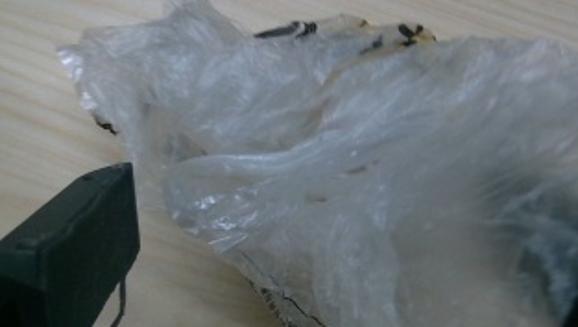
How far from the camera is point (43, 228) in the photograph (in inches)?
2.44

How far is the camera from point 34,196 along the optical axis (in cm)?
13.7

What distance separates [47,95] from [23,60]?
2.2 cm

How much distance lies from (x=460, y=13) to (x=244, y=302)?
15.2 cm

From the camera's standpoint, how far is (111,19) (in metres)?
0.17

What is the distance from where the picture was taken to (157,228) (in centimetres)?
13.0

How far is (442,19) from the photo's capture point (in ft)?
0.58

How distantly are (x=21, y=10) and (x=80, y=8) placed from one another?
26mm

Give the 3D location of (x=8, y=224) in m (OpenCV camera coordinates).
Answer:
(-0.096, 0.021, 0.133)

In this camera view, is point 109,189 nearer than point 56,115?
Yes

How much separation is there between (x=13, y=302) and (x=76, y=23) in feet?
0.48

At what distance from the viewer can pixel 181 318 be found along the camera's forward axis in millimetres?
125

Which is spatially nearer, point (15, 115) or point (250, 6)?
point (15, 115)

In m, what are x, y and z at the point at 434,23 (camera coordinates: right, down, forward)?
(0.064, -0.062, 0.176)

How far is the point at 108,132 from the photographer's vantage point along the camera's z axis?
148 mm

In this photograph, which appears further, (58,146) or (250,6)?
(250,6)

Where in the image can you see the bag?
[359,207]

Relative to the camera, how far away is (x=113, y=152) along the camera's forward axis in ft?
0.48
